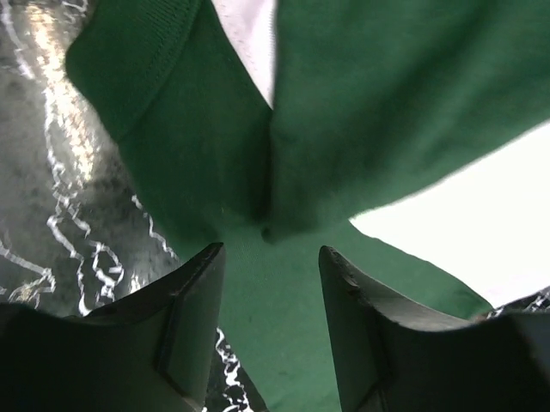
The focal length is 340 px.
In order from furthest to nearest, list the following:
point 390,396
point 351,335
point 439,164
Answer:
point 439,164
point 351,335
point 390,396

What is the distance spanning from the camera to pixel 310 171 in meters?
0.15

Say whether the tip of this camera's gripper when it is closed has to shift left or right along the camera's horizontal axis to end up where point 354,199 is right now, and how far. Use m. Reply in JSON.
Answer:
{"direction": "right", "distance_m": 0.038}

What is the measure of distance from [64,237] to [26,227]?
0.01 metres

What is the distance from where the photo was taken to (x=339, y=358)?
0.344ft

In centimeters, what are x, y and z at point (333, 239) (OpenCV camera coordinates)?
(3.2, 1.7, 18.9)

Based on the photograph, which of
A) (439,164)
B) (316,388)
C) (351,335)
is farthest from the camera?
(316,388)

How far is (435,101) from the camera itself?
5.25 inches

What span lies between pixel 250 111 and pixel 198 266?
0.205 ft

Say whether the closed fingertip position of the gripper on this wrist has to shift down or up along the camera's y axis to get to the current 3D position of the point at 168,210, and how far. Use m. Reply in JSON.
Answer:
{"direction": "up", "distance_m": 0.019}

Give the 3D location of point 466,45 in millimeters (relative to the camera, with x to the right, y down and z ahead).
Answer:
(73, -63, 127)

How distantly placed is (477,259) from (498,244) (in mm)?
19

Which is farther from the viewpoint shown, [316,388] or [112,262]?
[316,388]

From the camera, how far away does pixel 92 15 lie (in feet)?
0.32

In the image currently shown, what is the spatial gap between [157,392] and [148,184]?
84 millimetres

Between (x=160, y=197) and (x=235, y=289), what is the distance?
0.07m

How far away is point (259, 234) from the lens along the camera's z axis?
167 mm

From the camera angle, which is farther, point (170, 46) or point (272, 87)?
point (272, 87)

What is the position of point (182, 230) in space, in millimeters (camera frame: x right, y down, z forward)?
(-43, 10, 153)

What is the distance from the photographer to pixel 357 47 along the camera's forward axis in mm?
123

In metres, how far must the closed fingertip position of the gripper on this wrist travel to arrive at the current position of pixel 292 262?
0.04

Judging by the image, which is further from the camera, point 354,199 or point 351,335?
point 354,199

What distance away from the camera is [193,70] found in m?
0.11

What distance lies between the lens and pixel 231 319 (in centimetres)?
20.3

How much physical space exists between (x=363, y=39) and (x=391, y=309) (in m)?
0.10

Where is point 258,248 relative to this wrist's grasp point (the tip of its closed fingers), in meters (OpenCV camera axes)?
(-0.007, 0.001, 0.025)

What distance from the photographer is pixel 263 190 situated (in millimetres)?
153
